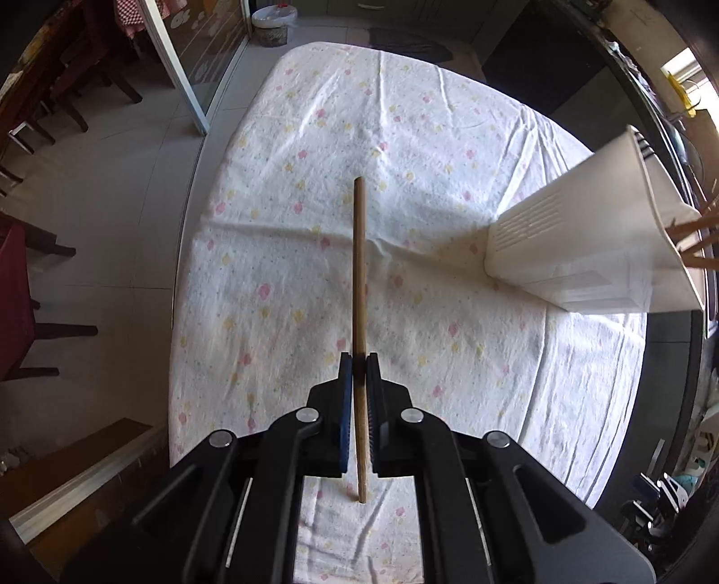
The estimated depth of the cloth at <449, 360> from the camera is 21 centimetres.
The estimated depth of the surface at <452, 423> from the camera is 21 centimetres.
The estimated depth of the surface at <339, 71> from the camera is 23 centimetres.
The estimated depth of the surface at <179, 95> from the camera is 91 centimetres.
The estimated depth of the surface at <169, 272> from the camera is 86 centimetres.
